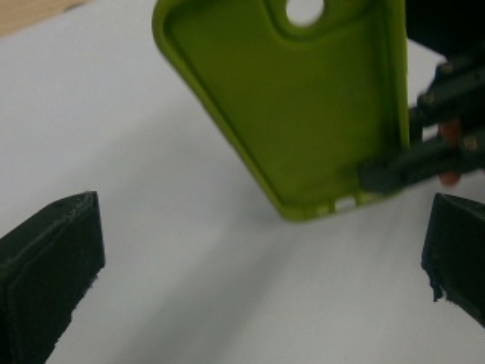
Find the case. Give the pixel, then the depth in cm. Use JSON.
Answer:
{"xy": [291, 98], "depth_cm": 14.0}

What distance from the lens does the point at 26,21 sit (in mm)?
333

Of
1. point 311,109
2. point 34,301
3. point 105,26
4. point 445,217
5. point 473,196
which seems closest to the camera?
point 34,301

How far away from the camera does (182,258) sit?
20.7 centimetres

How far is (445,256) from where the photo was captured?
82 millimetres

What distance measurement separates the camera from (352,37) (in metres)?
0.12

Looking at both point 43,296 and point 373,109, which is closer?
point 43,296

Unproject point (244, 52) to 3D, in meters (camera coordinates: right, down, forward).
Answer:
(0.001, -0.051, 0.128)

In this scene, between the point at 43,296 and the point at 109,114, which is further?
the point at 109,114

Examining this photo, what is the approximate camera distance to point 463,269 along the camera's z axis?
7.7 cm

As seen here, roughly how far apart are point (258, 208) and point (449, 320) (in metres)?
0.15

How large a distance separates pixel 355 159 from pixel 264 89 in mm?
61

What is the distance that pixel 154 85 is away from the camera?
28.9cm

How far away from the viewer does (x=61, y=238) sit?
0.221ft

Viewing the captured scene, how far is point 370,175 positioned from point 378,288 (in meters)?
0.11

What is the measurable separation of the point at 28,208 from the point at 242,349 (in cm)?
15.7

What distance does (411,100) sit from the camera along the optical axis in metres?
0.35

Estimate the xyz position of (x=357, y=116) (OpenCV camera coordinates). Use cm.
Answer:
(5.1, -2.9, 14.8)
